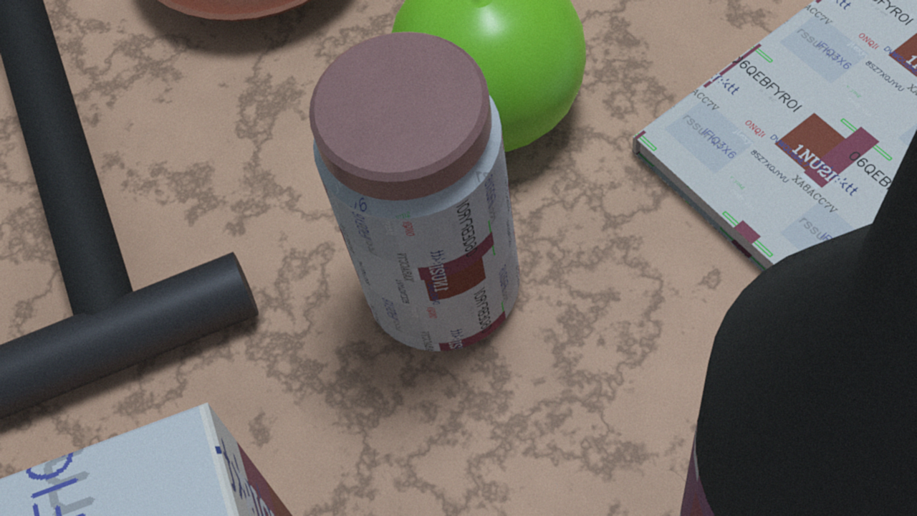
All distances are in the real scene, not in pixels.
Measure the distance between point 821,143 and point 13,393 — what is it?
0.327m

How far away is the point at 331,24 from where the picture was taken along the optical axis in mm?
565

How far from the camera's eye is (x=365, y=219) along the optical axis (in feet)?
1.293

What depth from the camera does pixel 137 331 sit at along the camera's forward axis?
474 millimetres

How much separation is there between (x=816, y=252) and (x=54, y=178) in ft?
1.156

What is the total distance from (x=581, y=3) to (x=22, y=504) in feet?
1.248

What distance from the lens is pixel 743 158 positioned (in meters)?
0.496

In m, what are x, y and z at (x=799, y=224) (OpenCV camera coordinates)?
(0.131, -0.013, 0.479)

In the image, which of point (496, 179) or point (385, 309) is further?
point (385, 309)

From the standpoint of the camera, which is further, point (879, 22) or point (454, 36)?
point (879, 22)

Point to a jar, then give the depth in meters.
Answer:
(419, 187), 0.377 meters

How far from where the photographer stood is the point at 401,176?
0.373 m

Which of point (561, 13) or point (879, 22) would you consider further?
point (879, 22)

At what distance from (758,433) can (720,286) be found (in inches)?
9.44

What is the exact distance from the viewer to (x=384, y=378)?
1.576 ft

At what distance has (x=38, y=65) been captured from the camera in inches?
21.23

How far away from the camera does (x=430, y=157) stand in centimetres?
37.4

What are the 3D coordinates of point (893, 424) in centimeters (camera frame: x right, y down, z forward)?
(7.8, 3.0, 22.3)
